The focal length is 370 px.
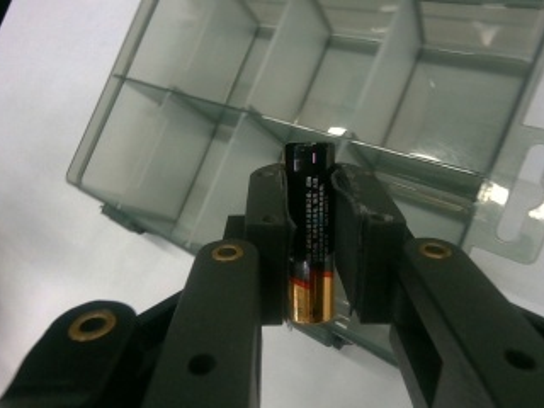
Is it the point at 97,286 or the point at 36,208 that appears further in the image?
the point at 36,208

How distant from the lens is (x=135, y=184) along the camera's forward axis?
7.21 inches

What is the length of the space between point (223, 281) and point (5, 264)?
0.296m

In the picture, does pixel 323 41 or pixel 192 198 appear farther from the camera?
pixel 192 198

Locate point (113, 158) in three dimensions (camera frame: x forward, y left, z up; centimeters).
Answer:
(21.6, 9.2, 2.6)

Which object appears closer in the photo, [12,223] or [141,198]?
[141,198]

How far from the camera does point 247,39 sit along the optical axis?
213 mm

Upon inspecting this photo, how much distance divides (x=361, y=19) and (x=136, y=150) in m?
0.147

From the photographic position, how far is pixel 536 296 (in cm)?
13.2

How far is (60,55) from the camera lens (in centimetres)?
31.1

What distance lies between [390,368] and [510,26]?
0.152 metres

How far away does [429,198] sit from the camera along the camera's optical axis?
15.4 centimetres

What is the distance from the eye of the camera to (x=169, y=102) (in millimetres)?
181

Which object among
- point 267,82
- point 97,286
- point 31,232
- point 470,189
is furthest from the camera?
point 31,232

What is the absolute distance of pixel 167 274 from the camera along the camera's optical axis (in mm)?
212

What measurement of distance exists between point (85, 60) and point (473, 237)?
0.303 metres

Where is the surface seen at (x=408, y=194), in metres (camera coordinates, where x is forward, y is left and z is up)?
(0.158, -0.059, 0.004)

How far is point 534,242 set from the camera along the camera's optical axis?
0.354 feet

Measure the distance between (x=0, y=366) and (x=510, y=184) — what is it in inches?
12.94

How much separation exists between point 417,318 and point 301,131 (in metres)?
0.093

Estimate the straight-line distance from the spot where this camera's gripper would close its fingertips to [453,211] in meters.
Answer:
0.073

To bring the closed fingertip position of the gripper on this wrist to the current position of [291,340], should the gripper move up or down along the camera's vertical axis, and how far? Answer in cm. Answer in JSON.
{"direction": "down", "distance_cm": 5.7}

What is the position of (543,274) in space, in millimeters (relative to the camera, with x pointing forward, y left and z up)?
(132, -100, -26)

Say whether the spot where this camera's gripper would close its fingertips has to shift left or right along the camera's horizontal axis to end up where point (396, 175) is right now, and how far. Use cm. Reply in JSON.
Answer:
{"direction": "right", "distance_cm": 4.2}

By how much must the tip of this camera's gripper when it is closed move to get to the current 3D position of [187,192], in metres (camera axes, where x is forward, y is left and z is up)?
(0.101, 0.060, 0.013)

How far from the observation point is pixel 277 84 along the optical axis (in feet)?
0.558

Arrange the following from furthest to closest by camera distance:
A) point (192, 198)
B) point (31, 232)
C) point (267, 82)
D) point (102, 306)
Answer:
point (31, 232), point (192, 198), point (267, 82), point (102, 306)
